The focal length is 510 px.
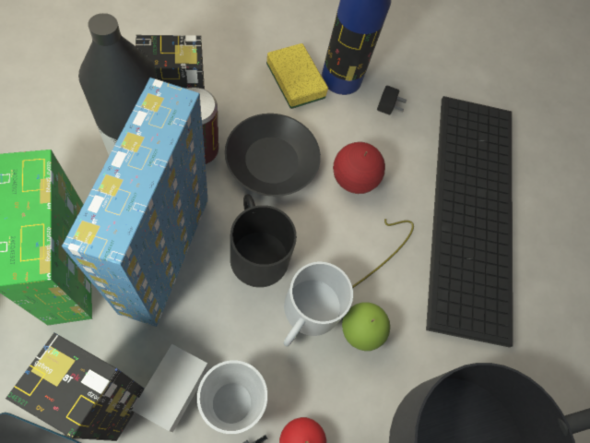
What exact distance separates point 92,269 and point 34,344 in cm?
25.4

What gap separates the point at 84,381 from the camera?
48.8 cm

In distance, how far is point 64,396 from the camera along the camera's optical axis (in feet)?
1.579

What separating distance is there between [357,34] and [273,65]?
0.175 m

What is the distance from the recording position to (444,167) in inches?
34.30

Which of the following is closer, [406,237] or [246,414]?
[246,414]

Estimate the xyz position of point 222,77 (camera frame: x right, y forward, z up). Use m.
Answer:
(-0.128, 0.909, 0.254)

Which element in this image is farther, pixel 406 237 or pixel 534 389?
pixel 406 237

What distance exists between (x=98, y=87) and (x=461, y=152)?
0.595 m

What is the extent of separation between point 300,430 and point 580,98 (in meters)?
0.816

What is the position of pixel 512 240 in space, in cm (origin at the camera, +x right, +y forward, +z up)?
(35.2, 83.2, -3.1)

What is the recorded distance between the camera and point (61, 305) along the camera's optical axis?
63.4cm

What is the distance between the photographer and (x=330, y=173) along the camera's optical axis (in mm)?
857

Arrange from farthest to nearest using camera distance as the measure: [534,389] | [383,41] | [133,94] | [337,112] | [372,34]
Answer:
[383,41] → [337,112] → [372,34] → [534,389] → [133,94]

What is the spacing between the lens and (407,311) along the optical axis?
0.776 metres

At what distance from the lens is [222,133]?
2.832ft

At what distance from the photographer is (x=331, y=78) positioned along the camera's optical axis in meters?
0.900

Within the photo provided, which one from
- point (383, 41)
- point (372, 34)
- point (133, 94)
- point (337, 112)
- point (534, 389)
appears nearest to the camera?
point (133, 94)

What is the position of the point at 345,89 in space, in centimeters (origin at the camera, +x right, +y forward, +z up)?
(8.9, 91.3, 23.4)

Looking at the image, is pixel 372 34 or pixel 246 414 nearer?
pixel 246 414

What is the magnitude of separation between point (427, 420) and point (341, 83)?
0.559 meters

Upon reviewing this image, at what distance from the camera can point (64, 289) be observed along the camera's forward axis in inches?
23.49

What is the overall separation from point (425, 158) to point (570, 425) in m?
0.460
